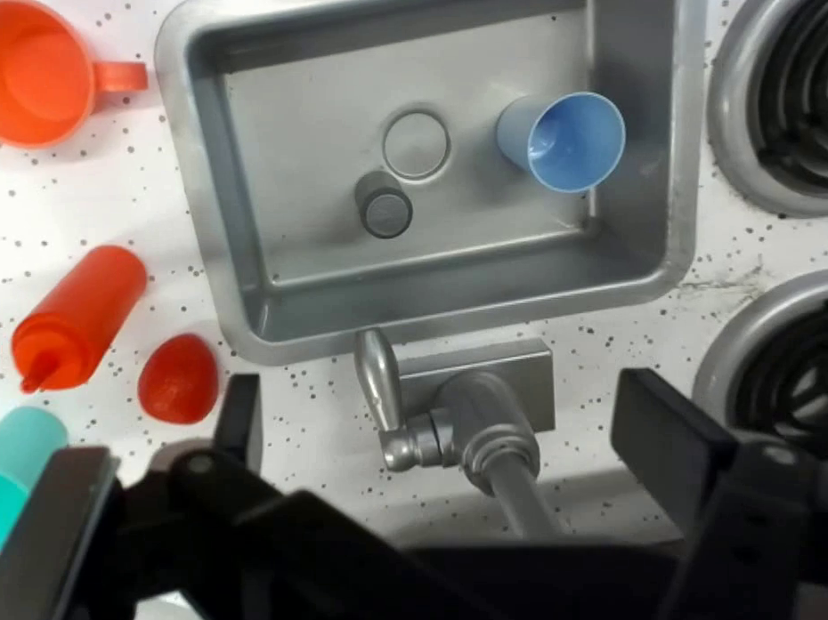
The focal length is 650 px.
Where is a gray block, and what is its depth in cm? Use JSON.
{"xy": [385, 206], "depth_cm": 36.1}
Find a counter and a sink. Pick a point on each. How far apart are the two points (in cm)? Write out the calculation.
Counter: at (108, 204), depth ≈ 32.7 cm
Sink: at (299, 116), depth ≈ 34.5 cm
Offset across the image ≈ 10.7 cm
Depth offset = 34.5 − 32.7 = 1.8 cm
Straight-line distance = √(offset across the image² + depth offset²) = √(10.7² + 1.8²) = 10.9 cm
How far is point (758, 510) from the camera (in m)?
0.096
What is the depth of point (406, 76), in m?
0.339
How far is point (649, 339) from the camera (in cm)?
34.7
